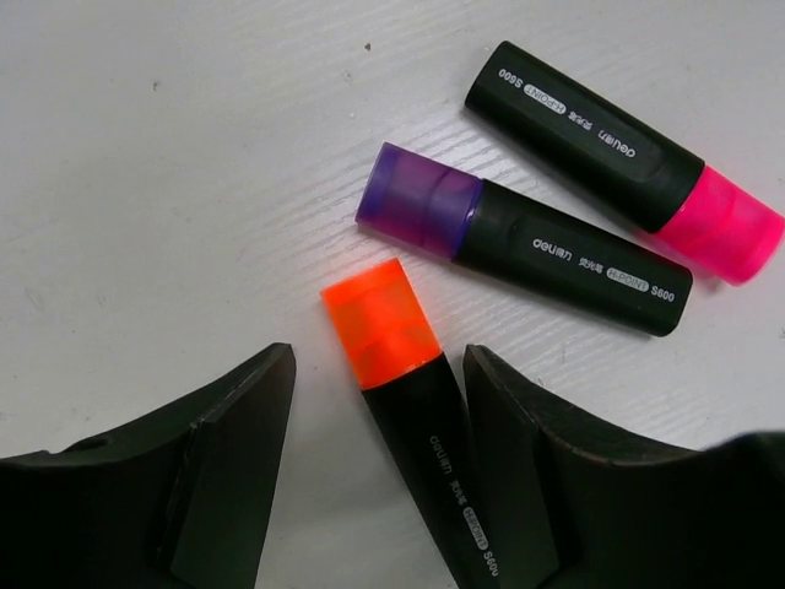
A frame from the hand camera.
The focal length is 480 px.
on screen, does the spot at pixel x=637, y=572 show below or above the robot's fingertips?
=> Below
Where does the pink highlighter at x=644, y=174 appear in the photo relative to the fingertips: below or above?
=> Above
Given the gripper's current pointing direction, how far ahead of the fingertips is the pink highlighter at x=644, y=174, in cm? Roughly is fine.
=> 4
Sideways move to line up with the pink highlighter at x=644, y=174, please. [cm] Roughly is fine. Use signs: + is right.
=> +8
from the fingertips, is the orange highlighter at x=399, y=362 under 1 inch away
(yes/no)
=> Yes
